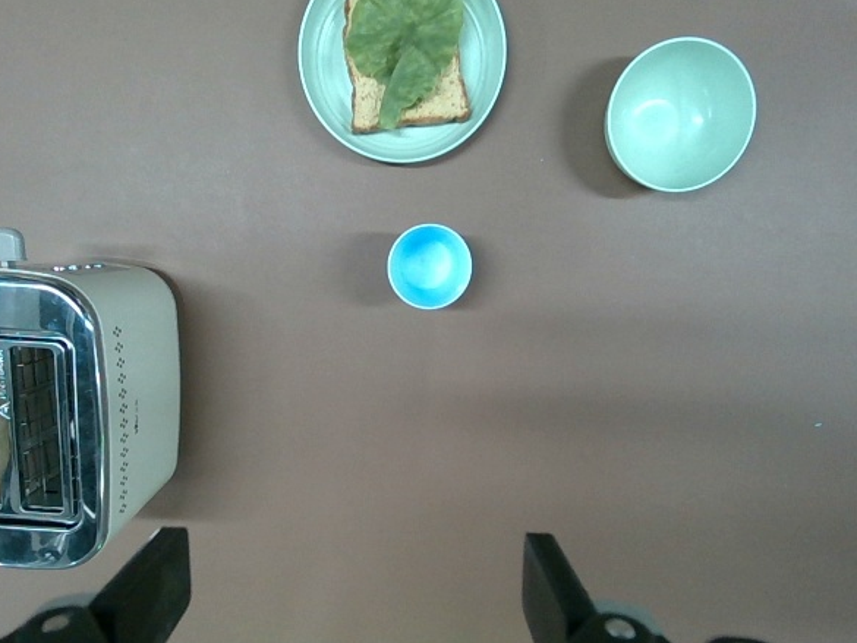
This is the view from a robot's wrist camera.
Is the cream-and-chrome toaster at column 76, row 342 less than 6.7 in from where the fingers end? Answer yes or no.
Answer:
no
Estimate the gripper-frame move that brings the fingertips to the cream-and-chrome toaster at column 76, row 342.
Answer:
left: 9.2 in, up: 1.7 in, forward: 10.9 in
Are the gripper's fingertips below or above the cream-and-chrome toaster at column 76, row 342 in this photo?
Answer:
below
